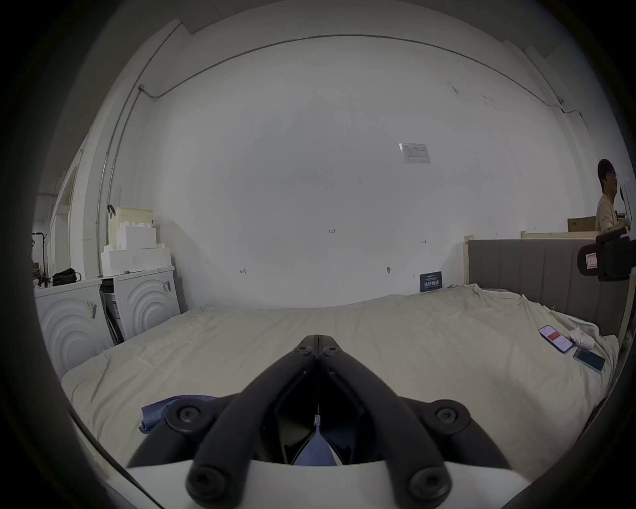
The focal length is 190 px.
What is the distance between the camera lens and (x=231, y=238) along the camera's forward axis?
1237 mm

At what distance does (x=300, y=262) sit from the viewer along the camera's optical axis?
1202 mm

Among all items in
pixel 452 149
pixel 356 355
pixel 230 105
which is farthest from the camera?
pixel 230 105

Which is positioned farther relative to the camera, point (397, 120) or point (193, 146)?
point (193, 146)

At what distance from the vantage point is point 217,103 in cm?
118.8

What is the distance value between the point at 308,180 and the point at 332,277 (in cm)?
65.2

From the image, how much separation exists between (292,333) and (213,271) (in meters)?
0.872

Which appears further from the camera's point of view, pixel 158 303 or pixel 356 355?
pixel 158 303

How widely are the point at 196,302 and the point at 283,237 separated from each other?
920mm

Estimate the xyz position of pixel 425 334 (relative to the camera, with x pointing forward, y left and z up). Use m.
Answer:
(0.581, -0.395, -0.294)

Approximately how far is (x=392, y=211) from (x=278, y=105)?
3.911ft

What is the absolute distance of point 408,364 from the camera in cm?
44.7

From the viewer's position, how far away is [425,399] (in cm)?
29.9

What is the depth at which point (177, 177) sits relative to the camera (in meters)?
1.258

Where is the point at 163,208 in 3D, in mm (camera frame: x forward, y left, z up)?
(1287, 1412, 426)

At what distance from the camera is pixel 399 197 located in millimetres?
1132

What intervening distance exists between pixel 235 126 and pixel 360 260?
4.681 feet

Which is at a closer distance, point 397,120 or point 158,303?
point 158,303

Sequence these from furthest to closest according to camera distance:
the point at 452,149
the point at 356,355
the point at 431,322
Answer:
the point at 452,149, the point at 431,322, the point at 356,355

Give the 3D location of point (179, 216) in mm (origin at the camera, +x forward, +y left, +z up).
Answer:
(1272, 1168, 324)

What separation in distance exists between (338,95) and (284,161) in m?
0.714

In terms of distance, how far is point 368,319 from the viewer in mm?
819

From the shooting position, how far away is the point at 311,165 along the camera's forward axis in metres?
1.165
